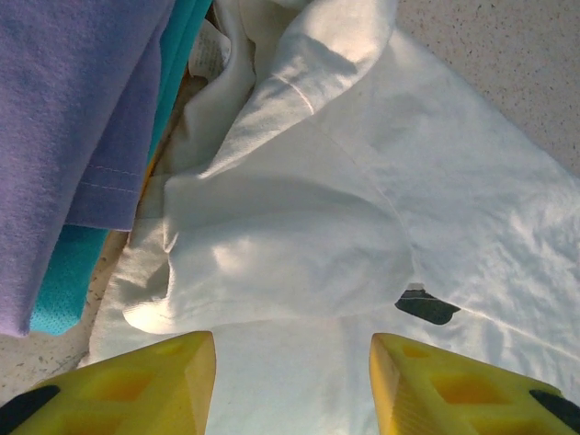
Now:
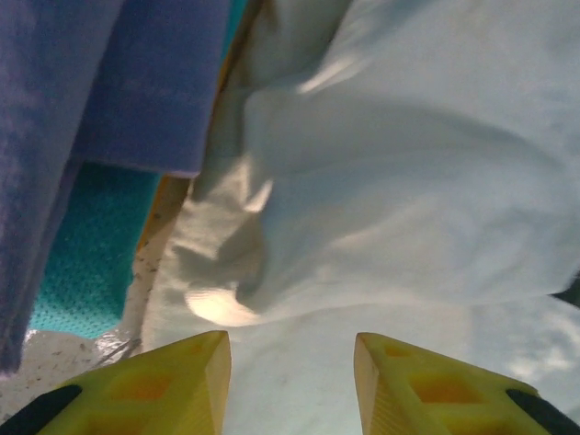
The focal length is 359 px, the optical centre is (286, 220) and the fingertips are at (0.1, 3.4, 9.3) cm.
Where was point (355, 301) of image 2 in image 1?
[250, 314]
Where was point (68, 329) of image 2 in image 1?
[45, 327]
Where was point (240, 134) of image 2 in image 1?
[162, 203]
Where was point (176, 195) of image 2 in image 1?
[118, 243]
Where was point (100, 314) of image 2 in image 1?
[67, 315]
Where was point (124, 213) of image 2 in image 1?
[86, 253]
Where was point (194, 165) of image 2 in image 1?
[129, 224]
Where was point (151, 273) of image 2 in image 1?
[97, 301]
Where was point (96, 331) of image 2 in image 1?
[63, 327]
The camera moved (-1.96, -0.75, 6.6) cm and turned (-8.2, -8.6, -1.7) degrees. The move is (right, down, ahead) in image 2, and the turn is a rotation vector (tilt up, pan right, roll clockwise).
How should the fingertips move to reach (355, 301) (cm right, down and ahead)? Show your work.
Match in image 1: (250, 314)
Lens distortion: small
Corrected for the turn = (250, 314) rotated by (8.2, 8.6, 1.7) degrees = (302, 260)
Parallax in x = 302 - 355 = -53 px
Pixels from centre = 302 - 286 = 16 px
Depth = (focal length * move right - pixels from centre * move ahead) / parallax = (359 * (-1.96) - 16 * 6.6) / (-53) = (-703.64 - 105.6) / (-53) = -809.24 / (-53) = 15.3 cm
Right of the camera = (x - centre x) * depth / focal length = (355 - 286) * 15.3 / 359 = 2.9 cm
Down from the camera = (y - centre y) * depth / focal length = (301 - 220) * 15.3 / 359 = 3.5 cm
Offset = (right, down, depth) - fingertips = (2.9, 3.5, 15.3) - (0.1, 3.4, 9.3) = (2.8, 0.1, 6.0) cm
Would closing now pinch that exact spot? no
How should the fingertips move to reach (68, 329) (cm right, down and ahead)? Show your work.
Match in image 1: (45, 327)
Lens distortion: small
Corrected for the turn = (45, 327) rotated by (8.2, 8.6, 1.7) degrees = (120, 261)
Parallax in y = 261 - 329 = -68 px
Pixels from centre = 261 - 220 = 41 px
Depth = (focal length * move down - pixels from centre * move ahead) / parallax = (359 * (-0.75) - 41 * 6.6) / (-68) = (-269.25 - 270.6) / (-68) = -539.85 / (-68) = 7.9 cm
Right of the camera = (x - centre x) * depth / focal length = (68 - 286) * 7.9 / 359 = -4.8 cm
Down from the camera = (y - centre y) * depth / focal length = (329 - 220) * 7.9 / 359 = 2.4 cm
Offset = (right, down, depth) - fingertips = (-4.8, 2.4, 7.9) - (0.1, 3.4, 9.3) = (-4.9, -1.0, -1.4) cm
Would closing now pinch that exact spot? maybe
